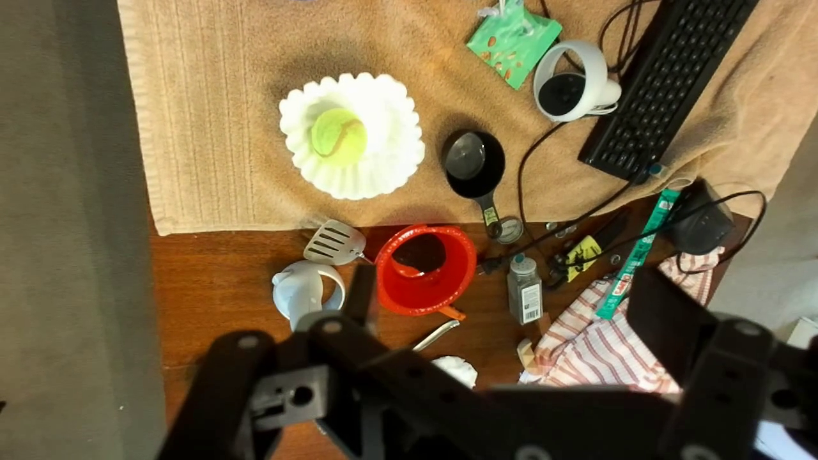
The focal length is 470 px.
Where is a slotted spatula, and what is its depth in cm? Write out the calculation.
Position in the image: (333, 243)
Opposite edges: (308, 242), (365, 242)
Span in pixels = 365 − 308 = 57 px
Physical span ≈ 7.8 cm
Depth = focal length × physical span / span in pixels = 470 × 7.8 / 57 = 64.3 cm
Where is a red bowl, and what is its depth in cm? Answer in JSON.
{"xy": [425, 290], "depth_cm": 67.8}
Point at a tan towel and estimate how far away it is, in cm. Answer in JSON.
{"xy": [211, 128], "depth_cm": 51.5}
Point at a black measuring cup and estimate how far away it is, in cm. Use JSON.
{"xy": [491, 166], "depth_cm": 62.3}
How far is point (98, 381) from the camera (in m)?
1.466
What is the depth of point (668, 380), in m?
0.897
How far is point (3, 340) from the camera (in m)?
1.316
